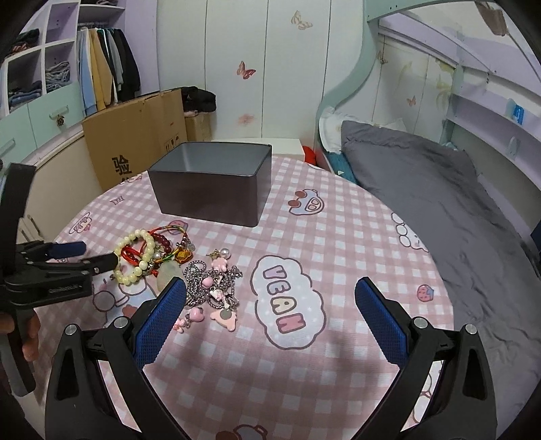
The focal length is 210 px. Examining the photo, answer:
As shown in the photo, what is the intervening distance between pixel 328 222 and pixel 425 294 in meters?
0.150

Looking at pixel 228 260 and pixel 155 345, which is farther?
pixel 228 260

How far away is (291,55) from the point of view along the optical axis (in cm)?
100.8

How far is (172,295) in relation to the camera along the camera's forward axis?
91 mm

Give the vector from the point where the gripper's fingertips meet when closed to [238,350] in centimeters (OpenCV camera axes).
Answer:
(-2.6, 6.4, 0.9)

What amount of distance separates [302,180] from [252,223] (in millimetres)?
130

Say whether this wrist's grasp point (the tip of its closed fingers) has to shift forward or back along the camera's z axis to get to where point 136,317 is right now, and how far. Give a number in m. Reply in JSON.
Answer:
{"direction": "back", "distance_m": 0.062}

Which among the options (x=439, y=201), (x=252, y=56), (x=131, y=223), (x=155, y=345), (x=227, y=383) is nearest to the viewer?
(x=155, y=345)

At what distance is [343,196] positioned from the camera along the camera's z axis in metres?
0.300

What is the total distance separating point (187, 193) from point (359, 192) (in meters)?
0.252

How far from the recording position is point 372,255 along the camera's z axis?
0.213m

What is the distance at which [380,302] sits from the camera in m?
0.080

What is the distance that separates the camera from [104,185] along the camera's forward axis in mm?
834

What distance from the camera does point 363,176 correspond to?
822 millimetres

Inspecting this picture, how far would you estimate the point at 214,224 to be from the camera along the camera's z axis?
0.809ft

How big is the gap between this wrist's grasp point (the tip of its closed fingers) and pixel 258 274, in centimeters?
6.9

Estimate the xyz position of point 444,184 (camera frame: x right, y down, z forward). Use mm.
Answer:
(861, -177, 753)

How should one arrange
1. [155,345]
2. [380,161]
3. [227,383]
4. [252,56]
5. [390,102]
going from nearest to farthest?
[155,345] < [227,383] < [380,161] < [252,56] < [390,102]

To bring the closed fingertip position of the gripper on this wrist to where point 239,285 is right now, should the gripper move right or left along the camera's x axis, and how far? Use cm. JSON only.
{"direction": "left", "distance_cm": 2.9}

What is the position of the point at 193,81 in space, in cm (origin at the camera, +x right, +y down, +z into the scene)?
(-51.0, -92.8, 110.6)

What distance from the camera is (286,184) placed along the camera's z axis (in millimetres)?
316

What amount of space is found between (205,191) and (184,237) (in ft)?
0.184

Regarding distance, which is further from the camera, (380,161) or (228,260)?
(380,161)

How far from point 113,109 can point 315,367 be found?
3.208 feet

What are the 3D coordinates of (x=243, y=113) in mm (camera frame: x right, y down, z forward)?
(-178, -718, 1283)

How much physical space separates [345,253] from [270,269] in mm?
85

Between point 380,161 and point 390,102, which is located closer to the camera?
point 380,161
